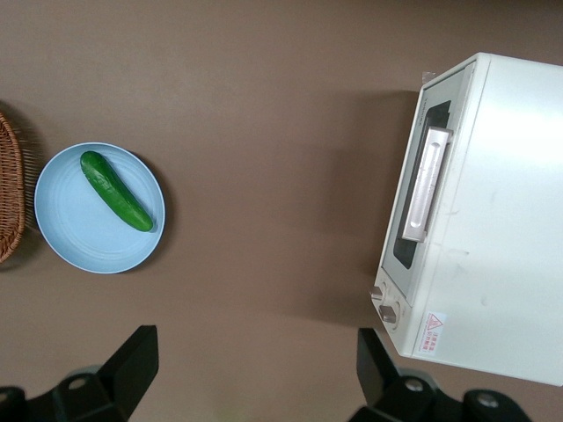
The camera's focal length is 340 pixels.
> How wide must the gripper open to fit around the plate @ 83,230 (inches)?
8.7
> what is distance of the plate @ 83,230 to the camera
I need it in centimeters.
60.0
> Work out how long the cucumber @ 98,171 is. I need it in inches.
6.3
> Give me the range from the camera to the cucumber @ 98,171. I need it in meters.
0.551
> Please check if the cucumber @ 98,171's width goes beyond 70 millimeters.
No
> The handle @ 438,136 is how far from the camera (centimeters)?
38.2
